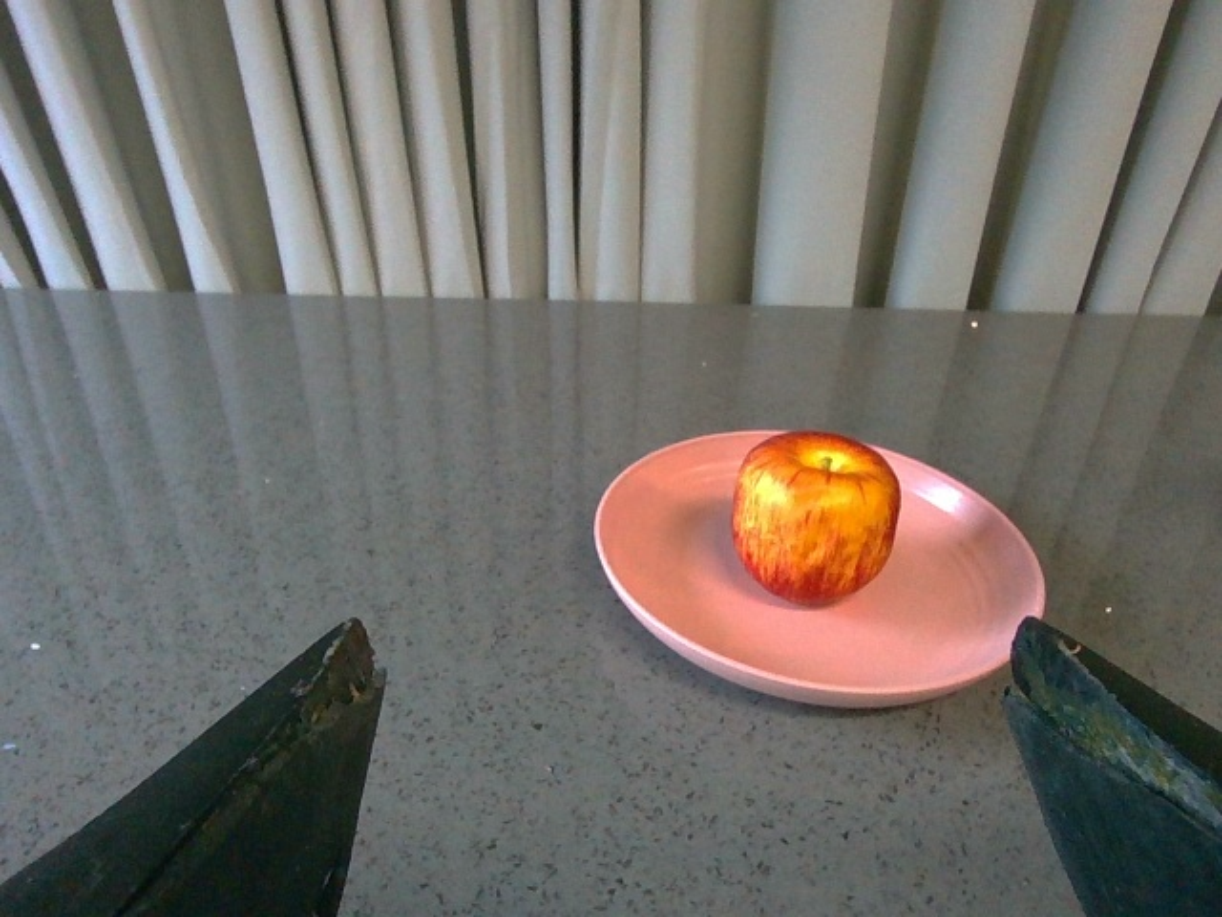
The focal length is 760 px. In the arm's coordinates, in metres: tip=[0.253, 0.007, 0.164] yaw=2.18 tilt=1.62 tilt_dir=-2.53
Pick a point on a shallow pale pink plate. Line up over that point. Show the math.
Shallow pale pink plate: pixel (955, 612)
Spot straight below the gripper: below the image
Error right in the image ≈ 0.145 m
Error up in the image ≈ 0.180 m
Image right, in the arm's axes = (cos(yaw), sin(yaw)) = (cos(2.18), sin(2.18)) = (-0.572, 0.820)
Image up, in the arm's axes = (-sin(yaw), cos(yaw)) = (-0.820, -0.572)
Move = error right * image right + error up * image up = 0.145 * (-0.572, 0.820) + 0.180 * (-0.820, -0.572) = (-0.231, 0.016) m
Goal = tip + move = (0.253, 0.007) + (-0.231, 0.016) = (0.022, 0.023) m
Distance to move = sqrt((-0.231)^2 + 0.016^2) = 0.232 m
Lined up before the move (within 0.02 m)? 0.232 >= 0.02, so no
